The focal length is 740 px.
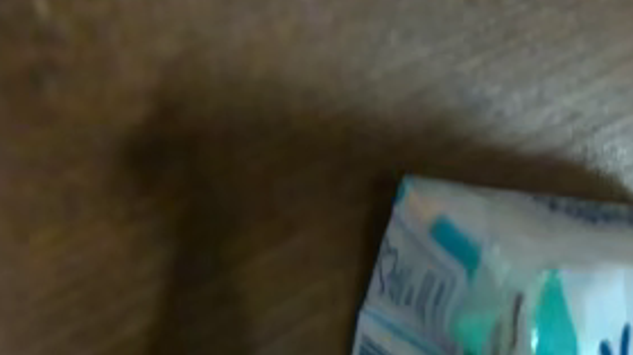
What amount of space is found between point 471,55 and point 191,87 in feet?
0.108

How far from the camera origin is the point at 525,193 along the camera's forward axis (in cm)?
9.7

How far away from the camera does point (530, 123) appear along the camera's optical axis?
94 mm

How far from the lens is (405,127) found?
0.089 metres

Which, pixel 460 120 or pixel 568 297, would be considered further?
pixel 460 120

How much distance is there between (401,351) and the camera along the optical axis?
8.1cm

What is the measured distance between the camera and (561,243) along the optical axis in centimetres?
7.3

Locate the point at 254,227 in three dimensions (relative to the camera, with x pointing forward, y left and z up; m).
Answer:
(0.086, 0.007, -0.006)

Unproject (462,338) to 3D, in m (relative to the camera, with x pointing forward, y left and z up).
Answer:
(0.074, -0.015, -0.017)

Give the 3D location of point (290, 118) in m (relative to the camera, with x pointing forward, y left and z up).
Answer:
(0.084, 0.002, 0.006)

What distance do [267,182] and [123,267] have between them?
18 mm

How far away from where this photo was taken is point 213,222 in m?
0.085

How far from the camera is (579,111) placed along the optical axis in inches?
3.78

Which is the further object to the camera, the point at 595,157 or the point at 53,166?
the point at 595,157

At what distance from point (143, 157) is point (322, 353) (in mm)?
33

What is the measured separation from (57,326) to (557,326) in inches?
2.05

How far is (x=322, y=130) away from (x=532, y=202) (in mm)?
28

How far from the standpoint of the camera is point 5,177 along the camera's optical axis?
7.7 cm

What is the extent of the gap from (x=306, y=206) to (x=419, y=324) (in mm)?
19

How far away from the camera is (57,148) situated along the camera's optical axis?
0.255 feet
